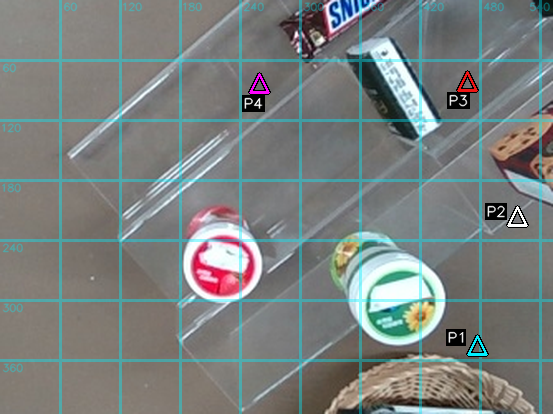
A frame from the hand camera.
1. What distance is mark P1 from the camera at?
roughly 67.3 centimetres
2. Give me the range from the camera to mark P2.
roughly 64.8 centimetres
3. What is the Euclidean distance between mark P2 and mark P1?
roughly 13.2 centimetres
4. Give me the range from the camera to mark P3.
roughly 60.2 centimetres
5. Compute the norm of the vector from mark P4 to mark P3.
roughly 18.3 centimetres
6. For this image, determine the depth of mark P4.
roughly 58.6 centimetres
